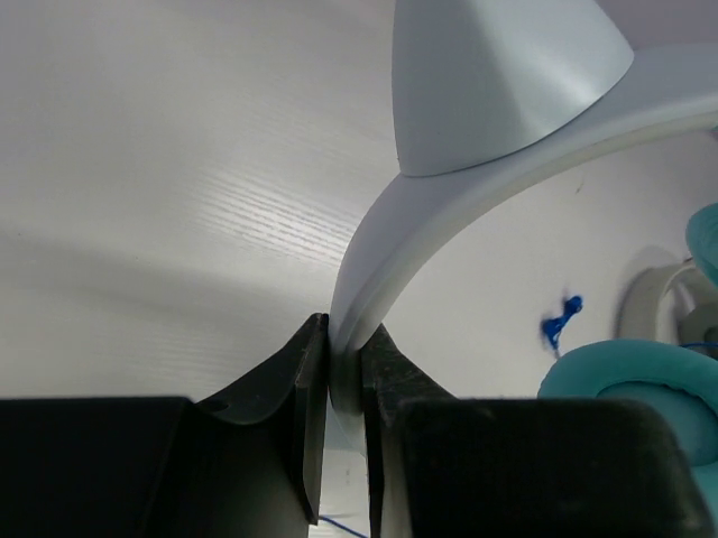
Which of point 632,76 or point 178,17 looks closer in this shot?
point 632,76

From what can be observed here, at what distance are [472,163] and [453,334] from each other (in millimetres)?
320

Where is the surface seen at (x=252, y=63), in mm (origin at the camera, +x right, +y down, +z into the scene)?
(-76, -148, 304)

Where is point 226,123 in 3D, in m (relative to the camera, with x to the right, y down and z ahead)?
(-0.092, -0.102, 0.295)

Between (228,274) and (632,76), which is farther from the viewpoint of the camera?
(228,274)

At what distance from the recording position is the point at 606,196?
0.511 meters

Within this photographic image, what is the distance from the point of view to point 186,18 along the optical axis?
0.283 metres

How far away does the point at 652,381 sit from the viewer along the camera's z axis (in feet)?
0.584

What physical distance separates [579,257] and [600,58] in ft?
1.477

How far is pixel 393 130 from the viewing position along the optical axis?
0.362 meters

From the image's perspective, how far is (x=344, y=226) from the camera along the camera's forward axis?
338mm

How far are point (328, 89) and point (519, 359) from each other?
0.307m

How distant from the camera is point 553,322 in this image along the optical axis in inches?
17.73

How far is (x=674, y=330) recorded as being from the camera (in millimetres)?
581

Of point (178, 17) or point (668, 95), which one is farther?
point (178, 17)

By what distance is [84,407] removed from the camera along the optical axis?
0.111 feet

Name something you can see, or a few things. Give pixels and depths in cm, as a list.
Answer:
- pale headband (449, 213): 8.8 cm
- teal ear cup (640, 388): 18.0 cm

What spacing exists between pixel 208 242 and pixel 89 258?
0.068 m
